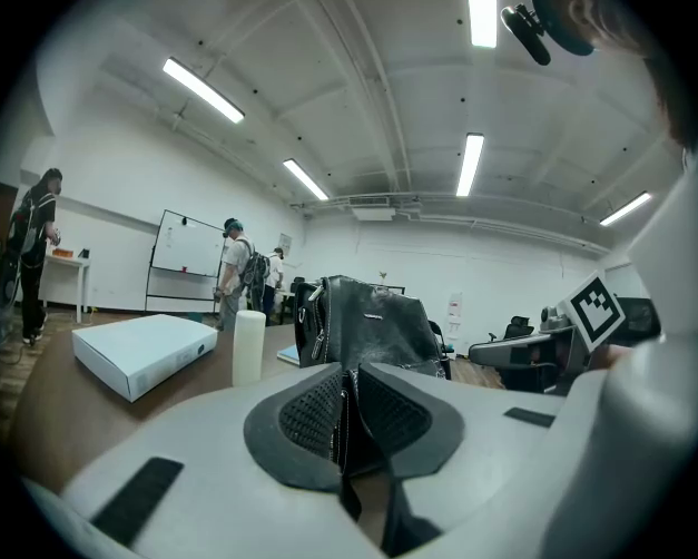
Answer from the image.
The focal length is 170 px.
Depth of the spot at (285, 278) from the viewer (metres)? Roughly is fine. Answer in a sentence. It's roughly 4.5 metres from the lens.
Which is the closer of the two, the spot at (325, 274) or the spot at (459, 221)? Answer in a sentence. The spot at (459, 221) is closest.
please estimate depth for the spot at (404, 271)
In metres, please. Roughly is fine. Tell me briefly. About 3.7 metres.
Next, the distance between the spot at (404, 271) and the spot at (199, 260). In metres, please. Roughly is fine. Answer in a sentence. I get 4.1 metres.
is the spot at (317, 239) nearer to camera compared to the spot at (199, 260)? no
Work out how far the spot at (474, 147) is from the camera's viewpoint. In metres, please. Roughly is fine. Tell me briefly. About 1.3 metres from the camera.
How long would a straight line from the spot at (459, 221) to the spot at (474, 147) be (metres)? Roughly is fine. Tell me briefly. Approximately 1.8 metres.
